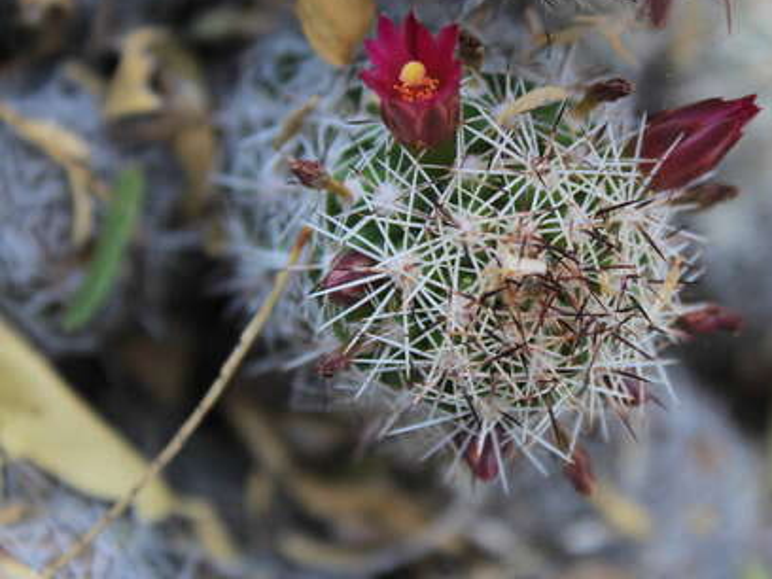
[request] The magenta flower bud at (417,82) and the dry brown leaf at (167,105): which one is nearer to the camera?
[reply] It's the magenta flower bud.
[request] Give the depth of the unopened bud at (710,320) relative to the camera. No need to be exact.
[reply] Somewhere near 19 centimeters.
